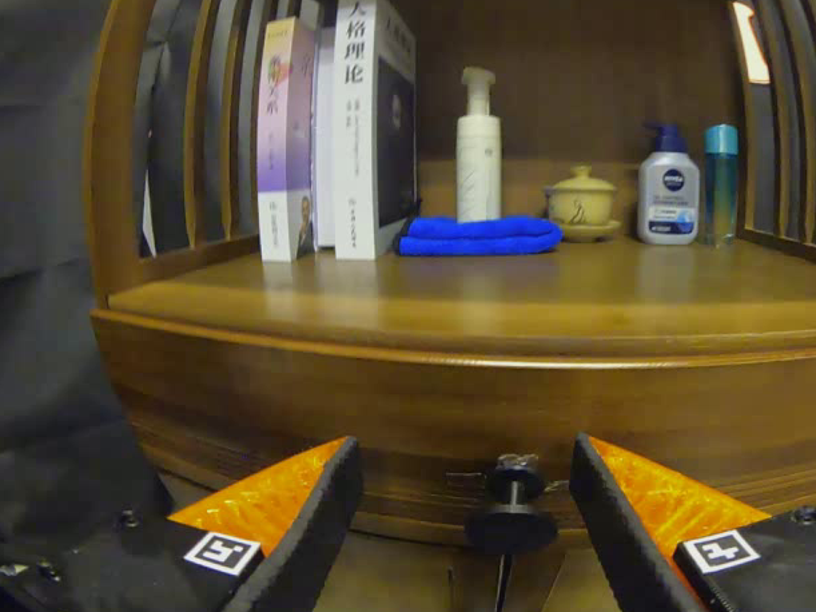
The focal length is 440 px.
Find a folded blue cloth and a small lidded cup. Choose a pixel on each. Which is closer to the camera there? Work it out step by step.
Folded blue cloth: pixel (480, 235), depth ≈ 35.7 cm
Small lidded cup: pixel (581, 201), depth ≈ 40.5 cm
Depths: 35.7 < 40.5
Closer: folded blue cloth
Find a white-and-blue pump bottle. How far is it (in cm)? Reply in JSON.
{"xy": [669, 189], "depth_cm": 39.2}
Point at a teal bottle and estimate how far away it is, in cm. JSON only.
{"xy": [720, 175], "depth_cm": 38.5}
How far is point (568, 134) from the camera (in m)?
0.48
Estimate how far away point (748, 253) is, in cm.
36.3
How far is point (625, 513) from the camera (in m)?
0.09
